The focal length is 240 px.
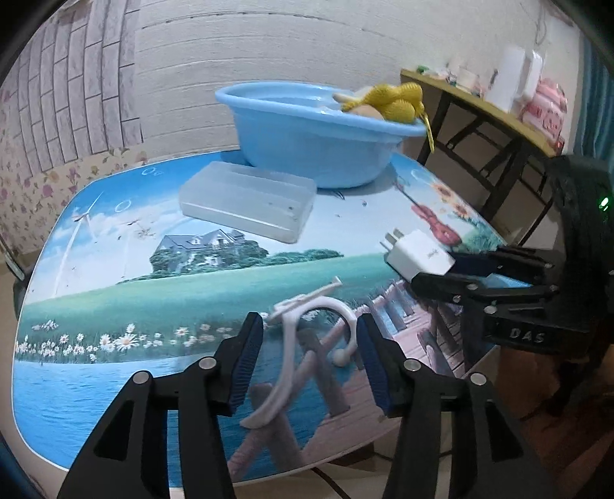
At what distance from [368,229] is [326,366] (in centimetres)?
13.7

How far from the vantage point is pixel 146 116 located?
508 millimetres

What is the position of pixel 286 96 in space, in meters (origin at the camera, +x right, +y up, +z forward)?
(-0.035, 0.257, 0.315)

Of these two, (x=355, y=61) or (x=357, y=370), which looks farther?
(x=355, y=61)

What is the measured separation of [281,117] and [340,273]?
134 millimetres

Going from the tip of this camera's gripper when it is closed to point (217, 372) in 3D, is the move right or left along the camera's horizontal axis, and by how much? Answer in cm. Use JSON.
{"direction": "left", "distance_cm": 3.1}

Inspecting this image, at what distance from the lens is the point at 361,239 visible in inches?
8.07

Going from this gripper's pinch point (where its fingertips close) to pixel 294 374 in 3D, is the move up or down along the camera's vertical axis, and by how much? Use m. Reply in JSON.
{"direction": "down", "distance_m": 0.030}

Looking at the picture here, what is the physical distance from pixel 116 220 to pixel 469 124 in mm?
1036

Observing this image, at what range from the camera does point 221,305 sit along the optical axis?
0.464 feet

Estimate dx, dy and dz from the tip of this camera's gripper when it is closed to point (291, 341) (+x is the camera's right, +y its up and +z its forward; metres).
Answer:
(-0.010, -0.014, -0.002)

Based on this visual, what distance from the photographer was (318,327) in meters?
0.141

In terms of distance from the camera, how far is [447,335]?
0.146 meters

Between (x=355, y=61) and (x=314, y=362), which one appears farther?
(x=355, y=61)

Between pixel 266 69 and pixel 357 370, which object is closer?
pixel 357 370

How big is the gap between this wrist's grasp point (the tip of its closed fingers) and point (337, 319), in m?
0.025

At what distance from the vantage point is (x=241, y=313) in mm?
140

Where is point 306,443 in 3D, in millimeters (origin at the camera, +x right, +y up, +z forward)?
(-1, -95, 92)

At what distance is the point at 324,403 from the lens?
0.358 feet

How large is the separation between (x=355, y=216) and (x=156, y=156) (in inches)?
29.47

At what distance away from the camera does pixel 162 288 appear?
0.464 feet

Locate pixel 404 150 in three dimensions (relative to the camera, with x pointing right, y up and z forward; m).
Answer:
(0.425, 0.468, 0.904)

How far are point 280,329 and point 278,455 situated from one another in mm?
75

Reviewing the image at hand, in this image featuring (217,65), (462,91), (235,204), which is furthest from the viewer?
(217,65)

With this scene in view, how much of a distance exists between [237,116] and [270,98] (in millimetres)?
146

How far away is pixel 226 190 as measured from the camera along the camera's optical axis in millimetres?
180

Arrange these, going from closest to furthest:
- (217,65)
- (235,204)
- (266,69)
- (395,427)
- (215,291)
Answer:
(395,427) < (215,291) < (235,204) < (217,65) < (266,69)
